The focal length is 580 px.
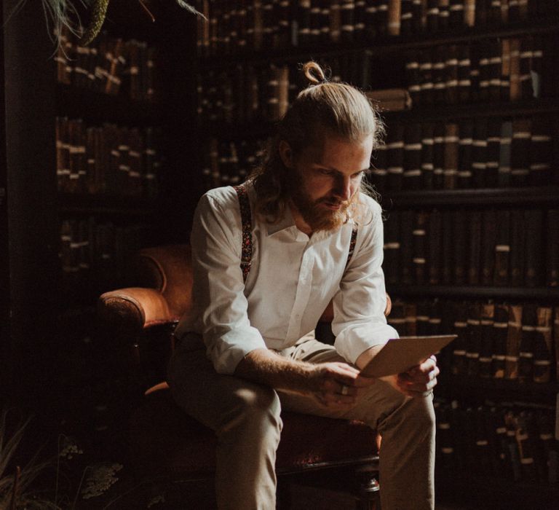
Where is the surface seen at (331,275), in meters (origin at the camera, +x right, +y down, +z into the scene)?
(0.13, 0.05, 1.44)

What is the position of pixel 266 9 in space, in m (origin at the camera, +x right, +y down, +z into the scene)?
(-0.06, -1.01, 2.40)

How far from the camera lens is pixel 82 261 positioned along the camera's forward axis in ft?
7.52

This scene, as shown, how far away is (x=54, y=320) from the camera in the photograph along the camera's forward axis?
2020 millimetres

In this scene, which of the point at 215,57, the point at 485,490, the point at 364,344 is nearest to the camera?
the point at 364,344

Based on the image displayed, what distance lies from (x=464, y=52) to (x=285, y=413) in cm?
152

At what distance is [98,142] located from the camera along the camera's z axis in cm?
230

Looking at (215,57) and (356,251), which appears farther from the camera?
(215,57)

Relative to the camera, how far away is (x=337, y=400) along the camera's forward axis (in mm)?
1043

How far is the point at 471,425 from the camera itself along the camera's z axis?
213 centimetres

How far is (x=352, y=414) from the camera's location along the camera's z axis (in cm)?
127

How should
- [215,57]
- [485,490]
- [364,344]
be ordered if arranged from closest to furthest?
[364,344], [485,490], [215,57]

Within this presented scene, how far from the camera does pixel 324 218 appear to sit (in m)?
1.36

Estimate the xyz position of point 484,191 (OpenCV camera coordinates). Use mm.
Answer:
(739, -227, 2100)

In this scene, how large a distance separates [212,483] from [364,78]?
1659 mm

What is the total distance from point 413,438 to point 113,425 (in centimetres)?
149

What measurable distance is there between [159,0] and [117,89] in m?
0.49

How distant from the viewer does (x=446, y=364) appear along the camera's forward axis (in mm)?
2166

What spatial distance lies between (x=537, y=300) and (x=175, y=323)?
1.41m

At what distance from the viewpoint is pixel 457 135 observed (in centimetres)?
215

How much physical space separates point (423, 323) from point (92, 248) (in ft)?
4.37

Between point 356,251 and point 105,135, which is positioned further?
point 105,135

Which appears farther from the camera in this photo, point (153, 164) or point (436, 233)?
point (153, 164)
